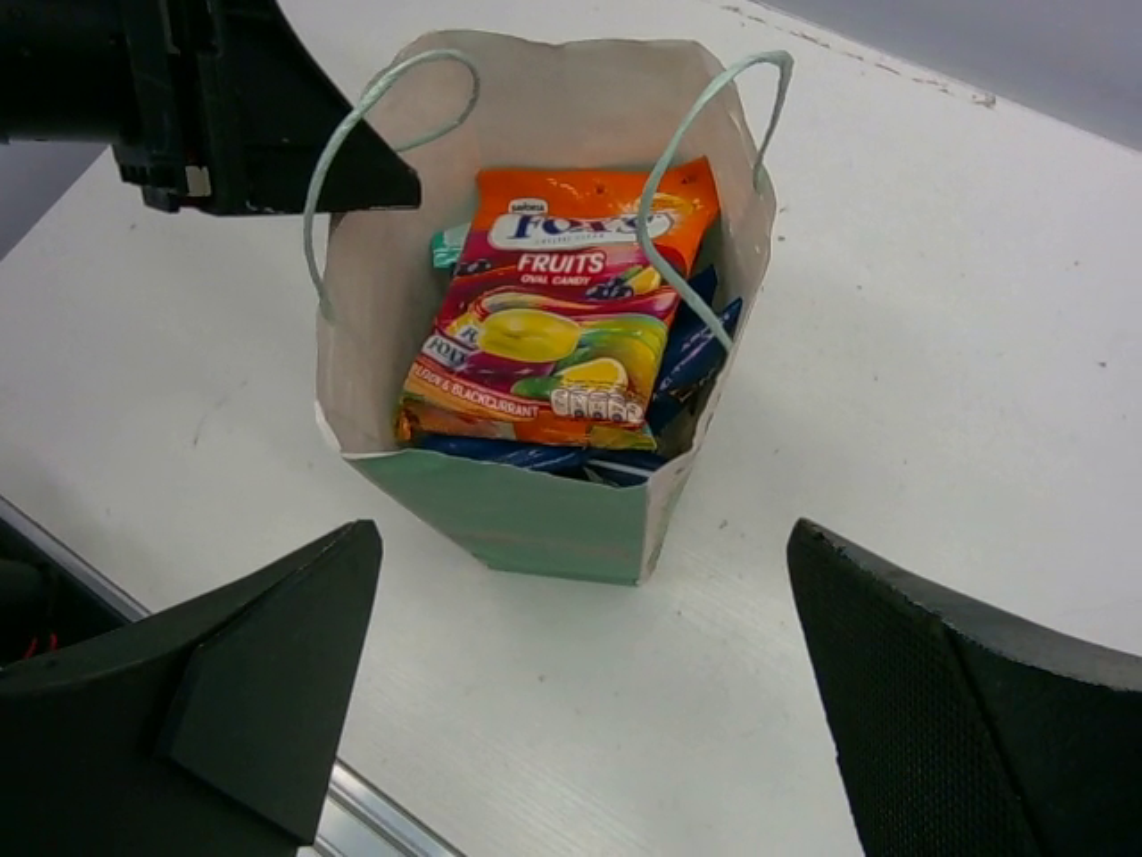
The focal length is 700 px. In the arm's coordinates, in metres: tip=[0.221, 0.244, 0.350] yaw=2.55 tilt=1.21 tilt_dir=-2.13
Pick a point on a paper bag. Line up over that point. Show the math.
Paper bag: at (518, 513)
Going straight down, the gripper lands at: (627, 632)
Error right in the picture ≈ -0.041 m
Error up in the picture ≈ 0.038 m
Picture right, in the arm's axes = (cos(yaw), sin(yaw)) = (cos(2.55), sin(2.55)) = (-0.830, 0.558)
Picture up, in the arm's axes = (-sin(yaw), cos(yaw)) = (-0.558, -0.830)
Move = error right × picture right + error up × picture up = -0.041 × (-0.830, 0.558) + 0.038 × (-0.558, -0.830) = (0.013, -0.054) m
Target = tip + move = (0.221, 0.244) + (0.013, -0.054) = (0.234, 0.190) m
Length of the move = √(0.013² + (-0.054)²) = 0.056 m
Lined up to begin with (within 0.02 m)? 0.056 ≥ 0.02, so no
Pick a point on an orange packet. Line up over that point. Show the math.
Orange packet: at (554, 324)
Going straight down, the gripper lands at: (627, 632)
Error right in the picture ≈ -0.025 m
Error up in the picture ≈ 0.119 m
Picture right, in the arm's axes = (cos(yaw), sin(yaw)) = (cos(2.55), sin(2.55)) = (-0.830, 0.558)
Picture up, in the arm's axes = (-sin(yaw), cos(yaw)) = (-0.558, -0.830)
Move = error right × picture right + error up × picture up = -0.025 × (-0.830, 0.558) + 0.119 × (-0.558, -0.830) = (-0.046, -0.113) m
Target = tip + move = (0.221, 0.244) + (-0.046, -0.113) = (0.175, 0.131) m
Length of the move = √((-0.046)² + (-0.113)²) = 0.122 m
Lined up to begin with (within 0.02 m)? 0.122 ≥ 0.02, so no
